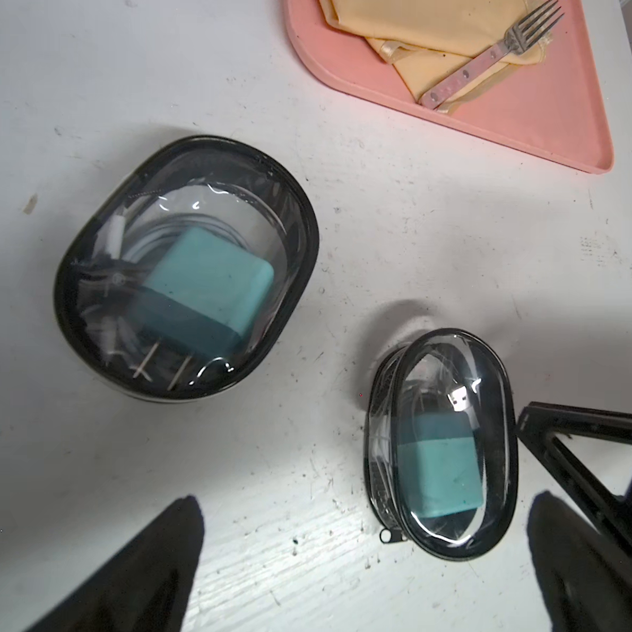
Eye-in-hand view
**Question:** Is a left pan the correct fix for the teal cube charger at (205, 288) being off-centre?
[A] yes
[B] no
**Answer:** A

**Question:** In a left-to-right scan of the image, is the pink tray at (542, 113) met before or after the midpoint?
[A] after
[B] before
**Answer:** A

